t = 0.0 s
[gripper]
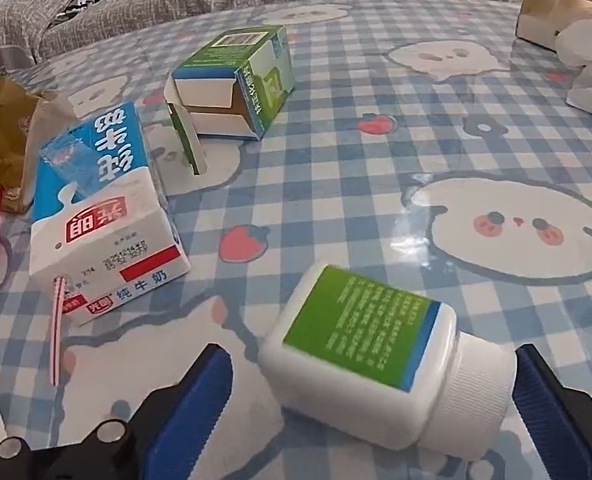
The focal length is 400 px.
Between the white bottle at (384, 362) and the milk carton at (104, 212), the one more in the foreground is the white bottle.
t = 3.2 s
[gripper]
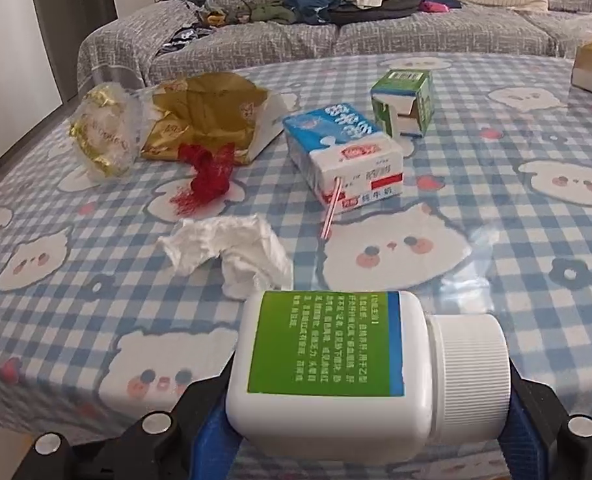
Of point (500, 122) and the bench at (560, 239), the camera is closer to the bench at (560, 239).
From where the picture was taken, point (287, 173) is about 36.2 centimetres away.
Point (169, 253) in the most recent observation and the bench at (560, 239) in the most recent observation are 26.4 centimetres apart.
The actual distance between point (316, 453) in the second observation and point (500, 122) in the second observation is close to 40.6 centimetres.
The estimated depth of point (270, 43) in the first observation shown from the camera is 23.4 centimetres.
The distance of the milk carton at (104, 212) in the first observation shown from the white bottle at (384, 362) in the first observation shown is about 12.4 centimetres.
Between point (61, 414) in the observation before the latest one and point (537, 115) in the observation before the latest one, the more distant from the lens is point (537, 115) in the observation before the latest one.
